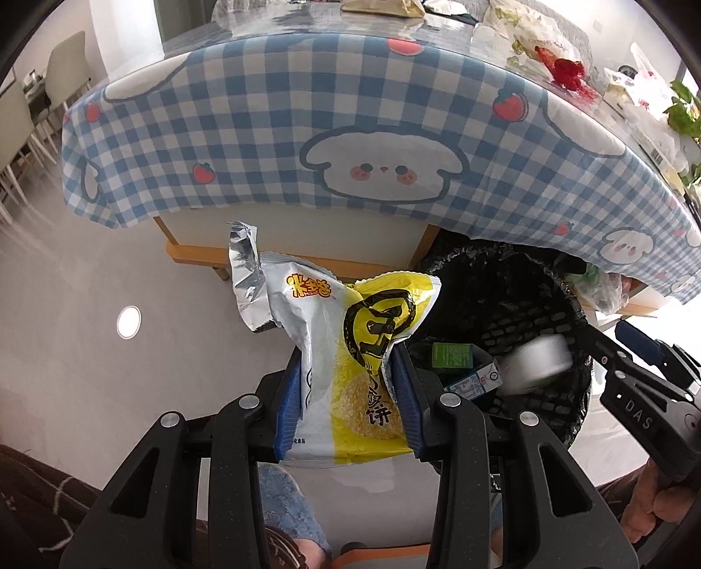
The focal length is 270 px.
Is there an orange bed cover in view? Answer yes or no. no
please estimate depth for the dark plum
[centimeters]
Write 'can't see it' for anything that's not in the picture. can't see it
